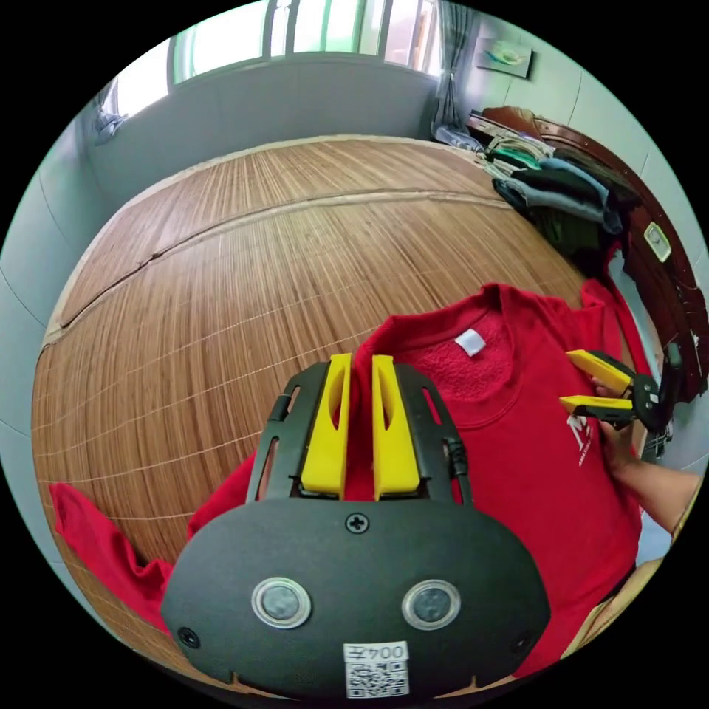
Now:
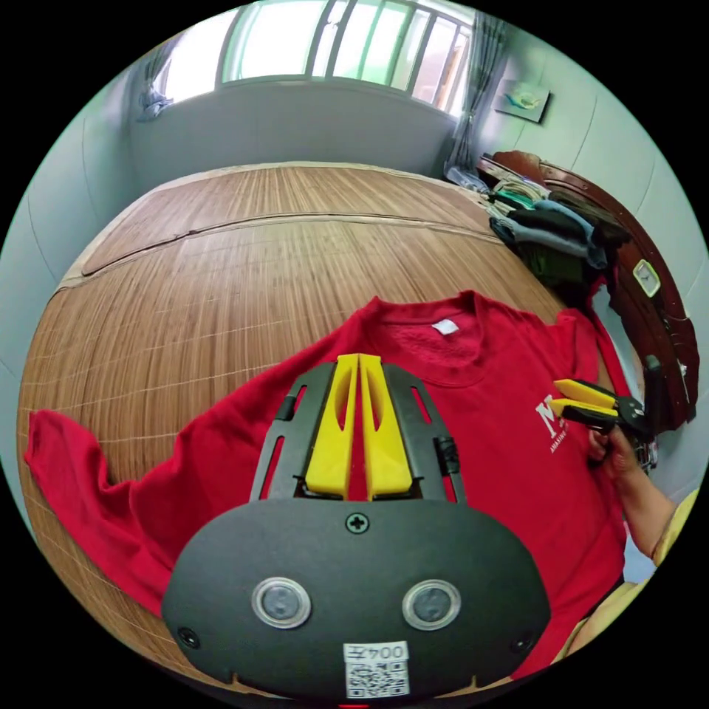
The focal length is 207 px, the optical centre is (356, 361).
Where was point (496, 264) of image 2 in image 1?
[511, 236]
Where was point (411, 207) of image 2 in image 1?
[405, 176]
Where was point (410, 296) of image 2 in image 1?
[421, 299]
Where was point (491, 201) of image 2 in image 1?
[489, 160]
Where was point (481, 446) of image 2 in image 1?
[512, 486]
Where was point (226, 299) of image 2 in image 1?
[196, 343]
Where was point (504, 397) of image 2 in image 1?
[537, 419]
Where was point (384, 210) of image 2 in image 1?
[374, 183]
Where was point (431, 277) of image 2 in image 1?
[443, 265]
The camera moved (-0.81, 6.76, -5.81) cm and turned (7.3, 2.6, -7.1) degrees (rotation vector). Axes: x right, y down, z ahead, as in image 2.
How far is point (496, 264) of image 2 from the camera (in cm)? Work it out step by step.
In image 1: (511, 236)
Lens distortion: too large to triangulate
Depth by eye ~ 46.5 cm
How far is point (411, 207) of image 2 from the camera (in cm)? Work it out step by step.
In image 1: (405, 176)
Lens distortion: too large to triangulate
Depth by eye ~ 54.1 cm
